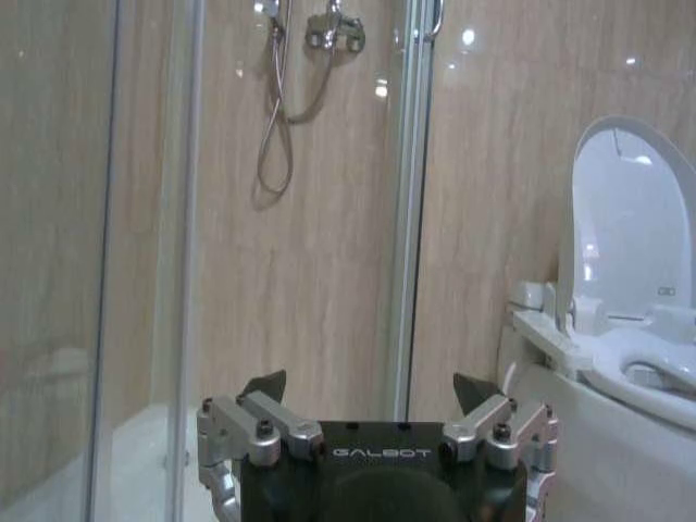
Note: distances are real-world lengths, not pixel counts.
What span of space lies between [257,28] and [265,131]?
264 mm

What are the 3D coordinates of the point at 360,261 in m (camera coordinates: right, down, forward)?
(0.025, 0.006, 1.236)

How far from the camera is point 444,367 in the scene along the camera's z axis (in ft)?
4.087

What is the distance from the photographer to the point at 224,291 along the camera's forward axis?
3.978ft

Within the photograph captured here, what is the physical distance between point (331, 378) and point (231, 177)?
62.2 cm

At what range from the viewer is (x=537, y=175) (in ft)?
4.170

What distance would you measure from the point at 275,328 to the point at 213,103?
615 mm

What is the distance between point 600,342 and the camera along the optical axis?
3.010 feet

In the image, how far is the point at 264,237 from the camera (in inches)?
48.05

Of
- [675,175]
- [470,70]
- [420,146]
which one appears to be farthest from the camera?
[470,70]

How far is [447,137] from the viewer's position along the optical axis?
1.260m

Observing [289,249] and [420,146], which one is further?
[289,249]

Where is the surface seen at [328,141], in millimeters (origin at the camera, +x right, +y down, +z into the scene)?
(-84, -304, 1236)

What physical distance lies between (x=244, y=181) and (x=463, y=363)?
899mm

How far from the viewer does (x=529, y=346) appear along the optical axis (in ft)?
3.305

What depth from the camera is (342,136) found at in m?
1.238

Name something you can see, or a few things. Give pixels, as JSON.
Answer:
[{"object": "glass shower cabin", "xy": [143, 218]}]

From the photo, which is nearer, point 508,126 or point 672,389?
point 672,389
